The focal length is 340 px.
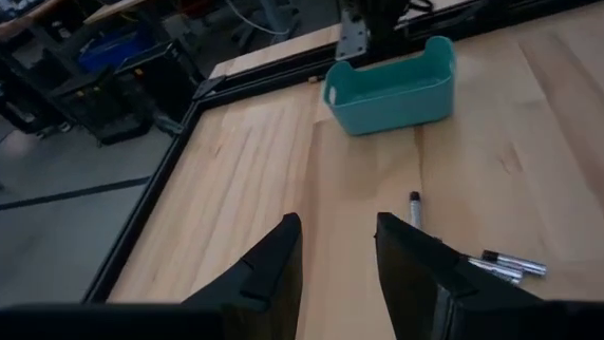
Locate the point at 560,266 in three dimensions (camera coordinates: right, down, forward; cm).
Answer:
(19.5, 7.3, 25.6)

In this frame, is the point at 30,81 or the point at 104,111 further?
the point at 30,81

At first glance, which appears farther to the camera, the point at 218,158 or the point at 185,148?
the point at 185,148

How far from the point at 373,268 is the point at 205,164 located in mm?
330

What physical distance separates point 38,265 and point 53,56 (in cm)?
199.1

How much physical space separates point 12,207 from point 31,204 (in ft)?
0.834

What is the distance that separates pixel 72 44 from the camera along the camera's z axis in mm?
2962

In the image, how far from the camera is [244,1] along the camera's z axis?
9.537 feet

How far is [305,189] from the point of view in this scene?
0.416 m

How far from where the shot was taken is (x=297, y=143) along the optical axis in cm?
48.4

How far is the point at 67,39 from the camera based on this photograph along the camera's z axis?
2989mm

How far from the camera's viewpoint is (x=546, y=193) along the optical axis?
11.70 inches

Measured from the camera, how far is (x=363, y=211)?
361 millimetres

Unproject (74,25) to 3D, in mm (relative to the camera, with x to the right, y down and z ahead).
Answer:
(-2129, -1349, 3163)

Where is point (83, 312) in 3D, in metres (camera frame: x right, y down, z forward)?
(-0.023, 0.015, 0.036)

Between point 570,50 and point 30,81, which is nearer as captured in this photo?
point 570,50

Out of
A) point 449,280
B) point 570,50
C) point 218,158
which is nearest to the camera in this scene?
point 449,280

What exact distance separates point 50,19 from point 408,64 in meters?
3.769

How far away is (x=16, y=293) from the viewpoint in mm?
1952

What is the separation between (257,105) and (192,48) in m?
3.208

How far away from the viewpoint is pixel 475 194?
323 mm

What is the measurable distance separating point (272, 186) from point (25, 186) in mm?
3452

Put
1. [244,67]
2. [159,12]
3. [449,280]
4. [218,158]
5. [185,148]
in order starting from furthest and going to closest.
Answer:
1. [159,12]
2. [244,67]
3. [185,148]
4. [218,158]
5. [449,280]
